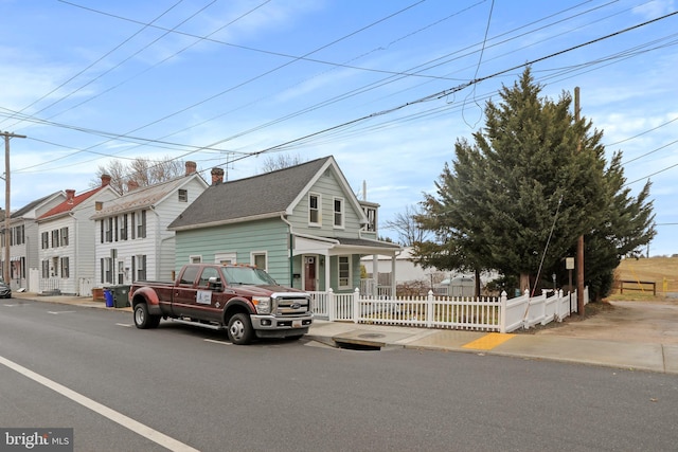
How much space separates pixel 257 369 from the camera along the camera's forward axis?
8391mm

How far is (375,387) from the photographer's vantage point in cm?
712

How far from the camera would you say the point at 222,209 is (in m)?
22.0

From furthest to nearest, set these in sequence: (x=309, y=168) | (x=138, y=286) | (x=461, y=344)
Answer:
(x=309, y=168), (x=138, y=286), (x=461, y=344)

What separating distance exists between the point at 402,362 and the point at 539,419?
149 inches

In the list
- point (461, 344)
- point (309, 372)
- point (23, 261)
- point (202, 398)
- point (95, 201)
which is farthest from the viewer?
point (23, 261)

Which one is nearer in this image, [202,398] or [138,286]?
[202,398]

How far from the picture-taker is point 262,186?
21.7 meters

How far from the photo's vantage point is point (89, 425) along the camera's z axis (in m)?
5.38

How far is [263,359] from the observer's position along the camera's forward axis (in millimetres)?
9477

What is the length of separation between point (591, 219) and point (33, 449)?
15.0 m

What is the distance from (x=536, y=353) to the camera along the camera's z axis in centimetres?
965

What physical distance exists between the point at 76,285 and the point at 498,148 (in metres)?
29.1

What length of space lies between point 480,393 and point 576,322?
10206 mm

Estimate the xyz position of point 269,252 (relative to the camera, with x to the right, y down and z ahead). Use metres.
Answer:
(-2.70, 1.03, 19.02)

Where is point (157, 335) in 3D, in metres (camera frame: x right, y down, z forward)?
(-4.82, 2.90, 12.96)

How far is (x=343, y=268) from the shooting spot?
21828 mm

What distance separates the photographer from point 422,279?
39.9 meters

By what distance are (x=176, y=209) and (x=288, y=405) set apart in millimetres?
22438

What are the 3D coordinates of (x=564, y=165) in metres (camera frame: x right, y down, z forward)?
(6.90, -1.85, 14.98)

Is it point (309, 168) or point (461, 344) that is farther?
point (309, 168)

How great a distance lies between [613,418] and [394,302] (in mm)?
8485
